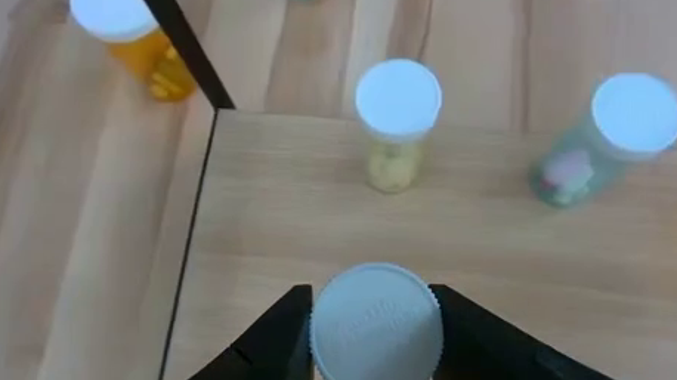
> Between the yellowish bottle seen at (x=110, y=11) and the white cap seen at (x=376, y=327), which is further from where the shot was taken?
yellowish bottle
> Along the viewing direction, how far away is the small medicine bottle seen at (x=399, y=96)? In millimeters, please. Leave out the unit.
146
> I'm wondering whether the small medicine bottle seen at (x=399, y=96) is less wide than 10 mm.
No.
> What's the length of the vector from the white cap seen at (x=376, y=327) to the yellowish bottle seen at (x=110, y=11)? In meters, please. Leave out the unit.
0.200
